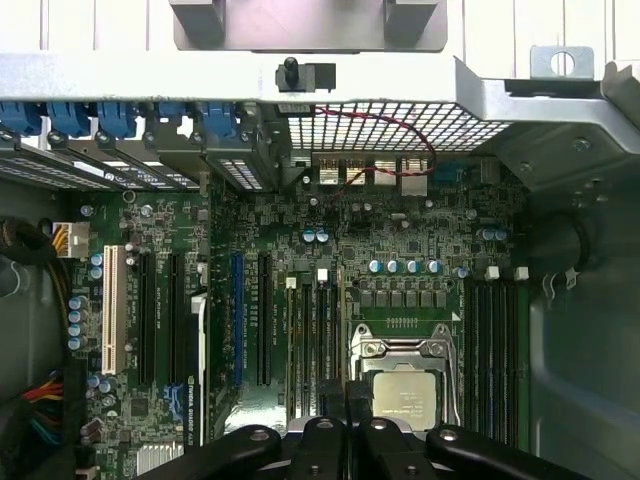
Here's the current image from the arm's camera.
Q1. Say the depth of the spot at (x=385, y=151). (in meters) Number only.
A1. 0.244

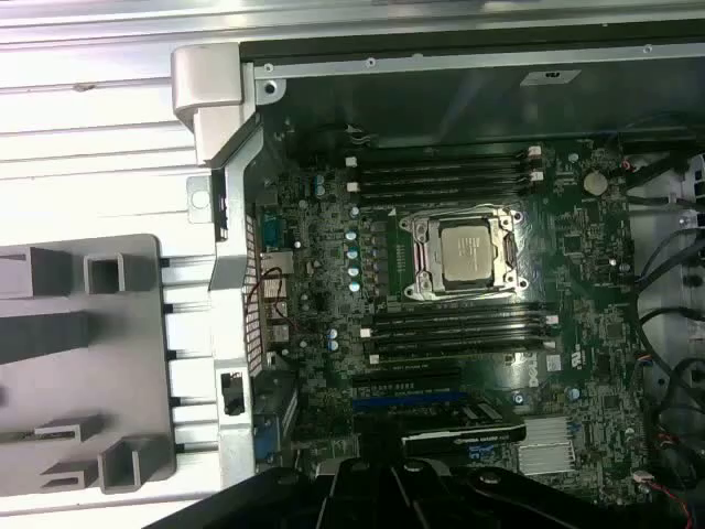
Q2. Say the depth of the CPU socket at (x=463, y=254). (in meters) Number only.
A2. 0.352

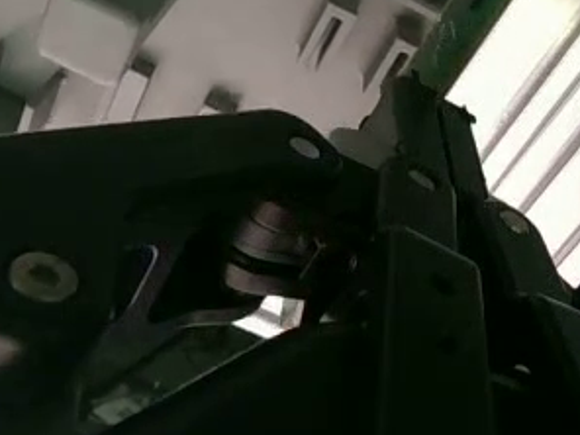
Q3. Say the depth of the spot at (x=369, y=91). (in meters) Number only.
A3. 0.376

